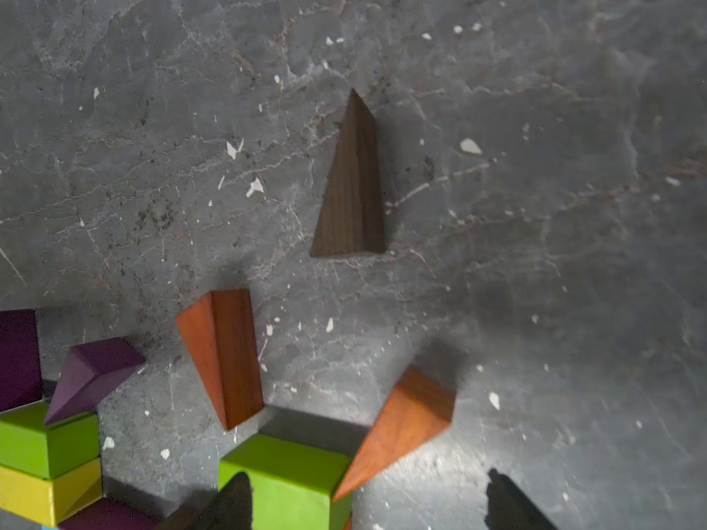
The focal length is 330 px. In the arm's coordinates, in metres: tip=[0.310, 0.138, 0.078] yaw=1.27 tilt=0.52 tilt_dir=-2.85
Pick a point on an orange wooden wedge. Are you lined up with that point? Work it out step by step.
Orange wooden wedge: pixel (400, 427)
Where the gripper would land: (407, 429)
Gap right in the image ≈ -0.002 m
Gap up in the image ≈ 0.000 m
Image right, in the arm's axes = (cos(yaw), sin(yaw)) = (cos(1.27), sin(1.27)) = (0.296, 0.955)
Image up, in the arm's axes = (-sin(yaw), cos(yaw)) = (-0.955, 0.296)
Move = gap right * image right + gap up * image up = -0.002 * (0.296, 0.955) + 0.000 * (-0.955, 0.296) = (-0.001, -0.002) m
Goal = tip + move = (0.310, 0.138) + (-0.001, -0.002) = (0.309, 0.136) m
Distance to move = sqrt((-0.001)^2 + (-0.002)^2) = 0.002 m
Lined up (within 0.02 m)? 0.002 < 0.02, so yes
